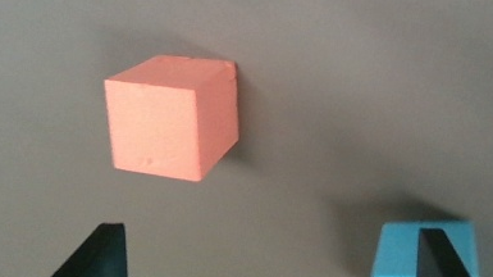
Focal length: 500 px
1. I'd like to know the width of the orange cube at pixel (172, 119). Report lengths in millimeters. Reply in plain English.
The width across the orange cube at pixel (172, 119) works out to 86 mm.
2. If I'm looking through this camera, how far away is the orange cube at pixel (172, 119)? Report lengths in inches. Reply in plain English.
The orange cube at pixel (172, 119) lies at roughly 11.5 in from the camera.
